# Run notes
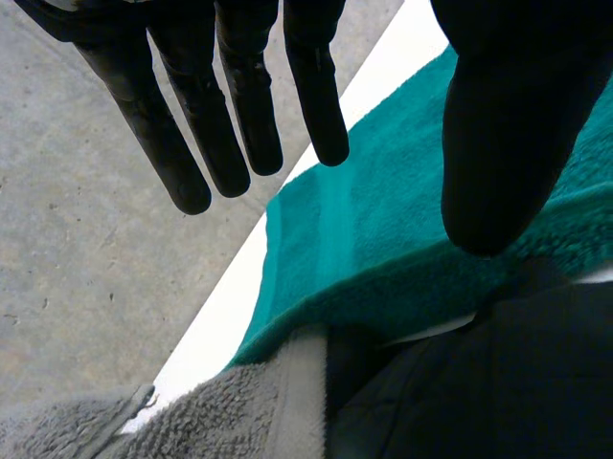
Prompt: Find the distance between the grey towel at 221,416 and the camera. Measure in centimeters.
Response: 11.6 centimetres.

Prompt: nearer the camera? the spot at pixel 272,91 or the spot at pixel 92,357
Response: The spot at pixel 92,357.

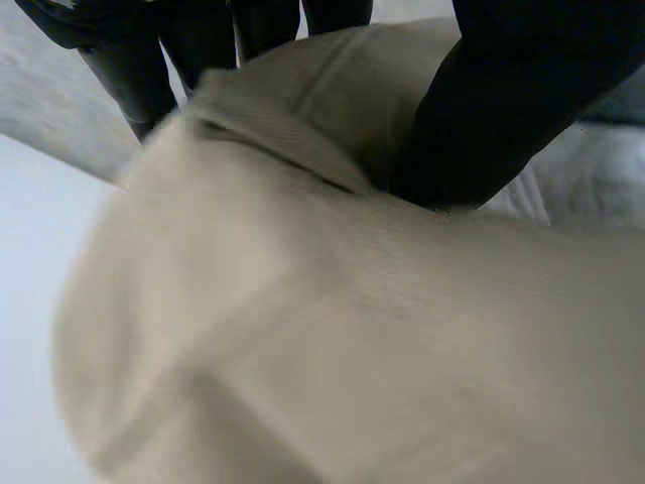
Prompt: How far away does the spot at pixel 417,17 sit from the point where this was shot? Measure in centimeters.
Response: 46.7 centimetres.

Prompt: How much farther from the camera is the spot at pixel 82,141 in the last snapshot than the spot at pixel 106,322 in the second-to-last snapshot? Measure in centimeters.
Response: 9.4 centimetres.

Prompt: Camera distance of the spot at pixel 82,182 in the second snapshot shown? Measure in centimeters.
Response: 52.0 centimetres.

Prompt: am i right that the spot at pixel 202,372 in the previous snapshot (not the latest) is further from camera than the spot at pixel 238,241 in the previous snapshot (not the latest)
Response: No.

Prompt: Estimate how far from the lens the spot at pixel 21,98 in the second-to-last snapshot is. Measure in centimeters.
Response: 42.1 centimetres.

